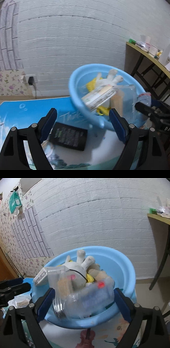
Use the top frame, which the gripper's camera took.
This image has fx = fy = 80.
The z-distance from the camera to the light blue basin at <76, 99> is 15.5 cm.
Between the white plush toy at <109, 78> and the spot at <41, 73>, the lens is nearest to the white plush toy at <109, 78>.
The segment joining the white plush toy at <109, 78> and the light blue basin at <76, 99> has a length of 12.3 cm.
